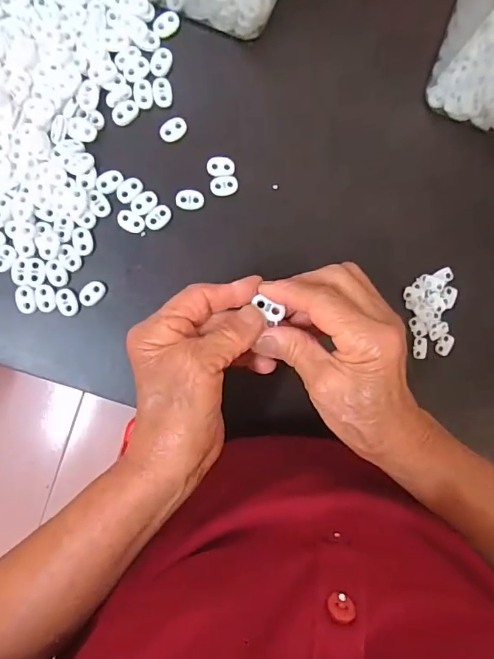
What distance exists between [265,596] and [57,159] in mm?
338

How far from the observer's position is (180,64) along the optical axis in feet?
1.221

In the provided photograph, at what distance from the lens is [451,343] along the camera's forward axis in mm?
403

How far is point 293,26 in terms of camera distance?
1.236ft

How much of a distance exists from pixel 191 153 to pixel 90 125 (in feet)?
0.269

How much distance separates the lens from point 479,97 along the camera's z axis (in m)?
0.373

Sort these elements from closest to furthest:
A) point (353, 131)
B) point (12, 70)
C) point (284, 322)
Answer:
point (284, 322)
point (12, 70)
point (353, 131)

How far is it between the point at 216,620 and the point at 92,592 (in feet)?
0.306

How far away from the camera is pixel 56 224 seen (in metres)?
0.366

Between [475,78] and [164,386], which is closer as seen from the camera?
[164,386]

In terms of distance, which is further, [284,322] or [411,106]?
[411,106]

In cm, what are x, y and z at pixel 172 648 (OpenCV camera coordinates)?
(-3.1, 13.4, 19.2)

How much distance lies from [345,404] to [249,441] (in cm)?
11.7

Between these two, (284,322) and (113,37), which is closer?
(284,322)

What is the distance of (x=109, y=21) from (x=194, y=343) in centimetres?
28.4

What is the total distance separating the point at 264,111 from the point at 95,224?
169mm

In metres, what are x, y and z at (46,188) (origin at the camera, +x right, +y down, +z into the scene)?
(-0.158, -0.111, 0.360)

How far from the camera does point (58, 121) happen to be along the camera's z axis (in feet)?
1.171

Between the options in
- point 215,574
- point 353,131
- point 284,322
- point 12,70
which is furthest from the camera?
point 353,131

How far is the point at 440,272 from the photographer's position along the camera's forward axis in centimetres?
39.9

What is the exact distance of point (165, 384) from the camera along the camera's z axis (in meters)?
0.245

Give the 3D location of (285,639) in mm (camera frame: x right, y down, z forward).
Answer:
(16, 129, 190)

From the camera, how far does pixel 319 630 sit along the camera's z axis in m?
0.192
